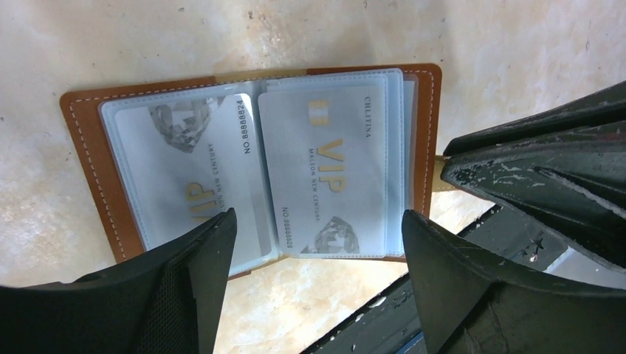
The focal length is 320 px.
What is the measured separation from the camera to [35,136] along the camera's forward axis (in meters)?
0.120

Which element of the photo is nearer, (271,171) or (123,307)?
(123,307)

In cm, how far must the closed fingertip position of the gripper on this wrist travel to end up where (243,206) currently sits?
3.7

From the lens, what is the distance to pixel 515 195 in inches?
5.36

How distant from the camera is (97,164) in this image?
12.8 centimetres

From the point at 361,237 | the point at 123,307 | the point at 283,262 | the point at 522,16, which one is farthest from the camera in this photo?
the point at 522,16

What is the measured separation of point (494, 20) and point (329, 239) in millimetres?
176

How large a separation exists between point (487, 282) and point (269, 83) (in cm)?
11.3

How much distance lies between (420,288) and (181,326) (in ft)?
0.274

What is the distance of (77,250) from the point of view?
0.138m

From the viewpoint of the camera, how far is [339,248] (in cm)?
16.5

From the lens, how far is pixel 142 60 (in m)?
0.128

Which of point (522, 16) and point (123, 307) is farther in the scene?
point (522, 16)

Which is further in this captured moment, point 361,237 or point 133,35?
point 361,237

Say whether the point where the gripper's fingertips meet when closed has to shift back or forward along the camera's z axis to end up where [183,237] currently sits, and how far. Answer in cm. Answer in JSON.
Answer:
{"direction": "back", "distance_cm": 4.3}

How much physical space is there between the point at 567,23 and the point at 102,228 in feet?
1.078

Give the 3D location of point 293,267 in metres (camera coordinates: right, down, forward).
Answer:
(-0.015, 0.055, 0.193)

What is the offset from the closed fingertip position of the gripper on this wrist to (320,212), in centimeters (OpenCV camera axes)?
(0.1, -0.2, 0.9)

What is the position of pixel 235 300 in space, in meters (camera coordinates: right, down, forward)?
(-0.048, 0.071, 0.182)

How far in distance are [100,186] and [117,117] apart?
0.104 ft

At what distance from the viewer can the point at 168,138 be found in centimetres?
13.2

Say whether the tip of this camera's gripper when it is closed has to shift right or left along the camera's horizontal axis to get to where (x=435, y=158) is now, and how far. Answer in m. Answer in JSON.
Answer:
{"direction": "right", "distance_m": 0.053}

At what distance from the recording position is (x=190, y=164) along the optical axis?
13.9 cm

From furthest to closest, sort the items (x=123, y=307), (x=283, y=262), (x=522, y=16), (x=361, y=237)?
1. (x=522, y=16)
2. (x=283, y=262)
3. (x=361, y=237)
4. (x=123, y=307)

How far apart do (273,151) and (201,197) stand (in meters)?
0.039

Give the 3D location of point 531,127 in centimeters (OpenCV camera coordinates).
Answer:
(8.5, -2.0, 12.6)

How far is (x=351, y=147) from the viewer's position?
145 mm
